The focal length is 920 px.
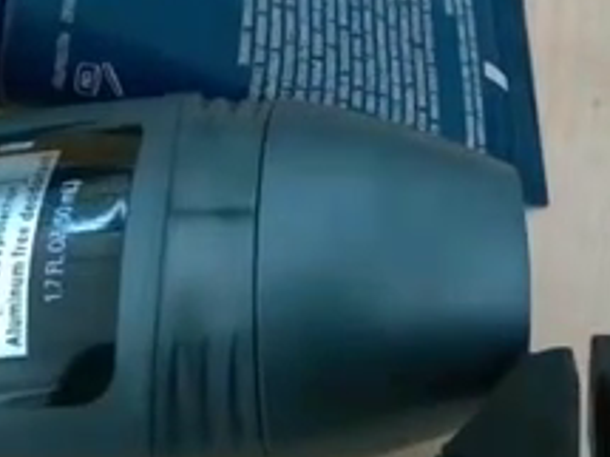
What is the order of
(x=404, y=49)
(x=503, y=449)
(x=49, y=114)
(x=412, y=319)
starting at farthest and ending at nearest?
(x=404, y=49) → (x=49, y=114) → (x=412, y=319) → (x=503, y=449)

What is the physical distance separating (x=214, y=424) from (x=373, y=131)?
38 millimetres

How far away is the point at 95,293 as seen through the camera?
0.100 metres

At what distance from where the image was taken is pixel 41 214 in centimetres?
10.5

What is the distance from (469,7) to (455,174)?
0.056 meters

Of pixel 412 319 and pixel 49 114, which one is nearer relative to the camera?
pixel 412 319

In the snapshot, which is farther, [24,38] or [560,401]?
[24,38]

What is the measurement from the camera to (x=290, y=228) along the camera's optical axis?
0.100 metres

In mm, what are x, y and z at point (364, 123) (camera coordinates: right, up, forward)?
(7, 13, 112)

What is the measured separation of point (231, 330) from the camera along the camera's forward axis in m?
0.098

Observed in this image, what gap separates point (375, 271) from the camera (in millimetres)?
99

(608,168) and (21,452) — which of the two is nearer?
(21,452)

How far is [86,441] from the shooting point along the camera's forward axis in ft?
0.334

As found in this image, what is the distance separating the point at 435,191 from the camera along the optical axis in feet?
0.345

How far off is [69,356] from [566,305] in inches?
3.03

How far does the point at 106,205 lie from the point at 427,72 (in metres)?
0.060

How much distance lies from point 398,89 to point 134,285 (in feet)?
0.192

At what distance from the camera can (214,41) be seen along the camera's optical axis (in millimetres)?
135

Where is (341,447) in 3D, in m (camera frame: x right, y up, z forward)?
(0.004, -0.024, 0.104)

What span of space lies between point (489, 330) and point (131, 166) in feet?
0.142

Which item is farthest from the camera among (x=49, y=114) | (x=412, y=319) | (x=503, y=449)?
(x=49, y=114)

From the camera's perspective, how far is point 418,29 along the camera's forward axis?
14.7 centimetres

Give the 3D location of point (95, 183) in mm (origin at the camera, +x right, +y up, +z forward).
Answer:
(-22, 5, 106)
